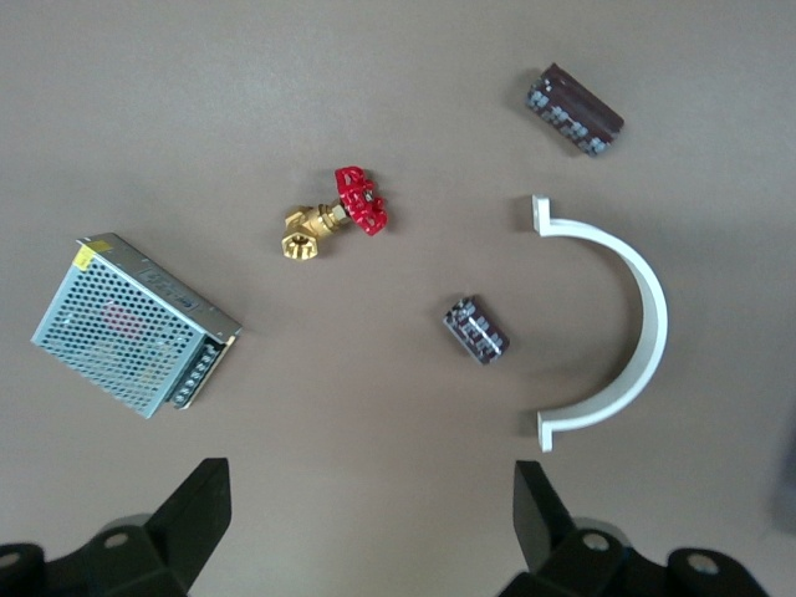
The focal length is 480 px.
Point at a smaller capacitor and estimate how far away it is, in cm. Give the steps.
Location: (485, 341)
Edge pixels: (454, 304), (498, 357)
Size in pixels = sqrt((498 - 454)^2 + (357 - 304)^2) = 69 px
Physical size ≈ 5.1 cm
Distance = focal length * physical size / size in pixels = 480 * 5.1 / 69 = 35.5 cm
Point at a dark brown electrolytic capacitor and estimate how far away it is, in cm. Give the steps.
Location: (565, 105)
Edge pixels: (536, 80), (610, 142)
Size in pixels = sqrt((610 - 536)^2 + (142 - 80)^2) = 97 px
Physical size ≈ 6.3 cm
Distance = focal length * physical size / size in pixels = 480 * 6.3 / 97 = 31.2 cm
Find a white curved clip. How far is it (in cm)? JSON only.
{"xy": [612, 398], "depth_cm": 37.1}
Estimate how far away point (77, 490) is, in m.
0.46
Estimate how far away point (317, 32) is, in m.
0.33
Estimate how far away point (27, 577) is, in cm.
9.6
